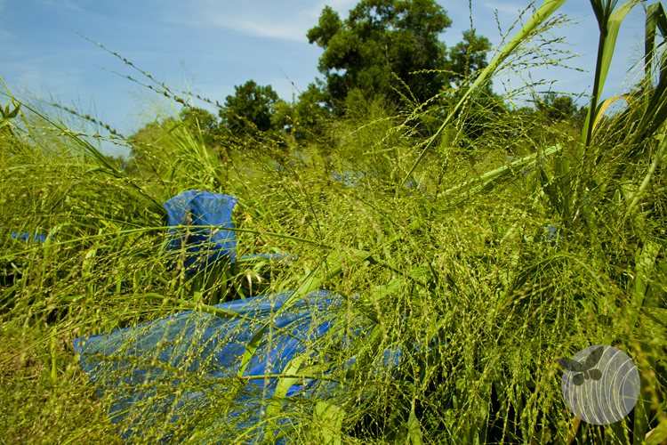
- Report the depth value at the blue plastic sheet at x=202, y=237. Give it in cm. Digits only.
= 260.1
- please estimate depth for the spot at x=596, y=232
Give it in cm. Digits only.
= 146.1
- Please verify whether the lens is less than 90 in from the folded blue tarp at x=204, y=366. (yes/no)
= yes
